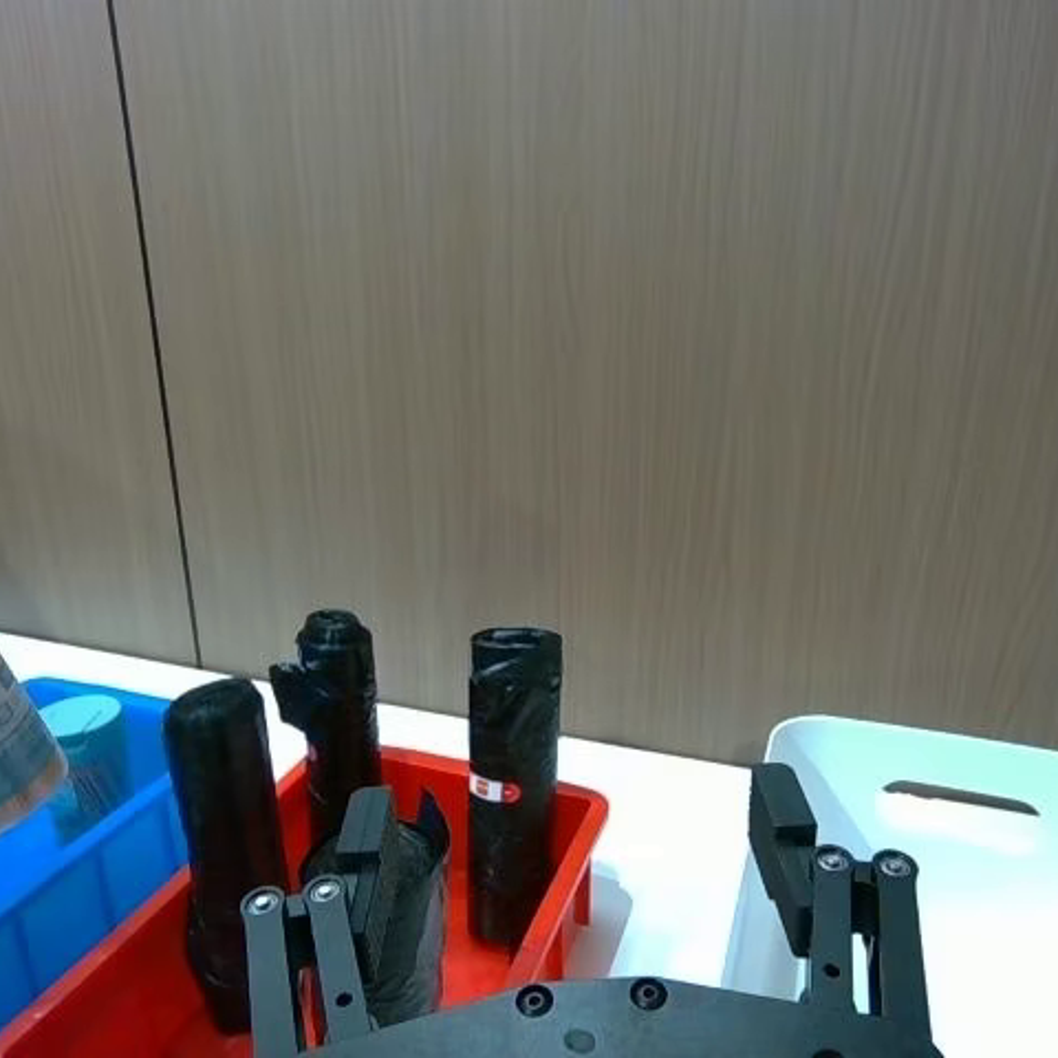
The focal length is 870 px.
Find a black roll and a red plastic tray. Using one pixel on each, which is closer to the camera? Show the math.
Black roll: pixel (516, 677), depth ≈ 41.0 cm
Red plastic tray: pixel (128, 1001), depth ≈ 36.1 cm
Depths: 36.1 < 41.0
Closer to the camera: red plastic tray
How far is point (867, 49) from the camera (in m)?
0.462
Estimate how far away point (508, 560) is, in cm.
62.2
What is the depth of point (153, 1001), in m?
0.374
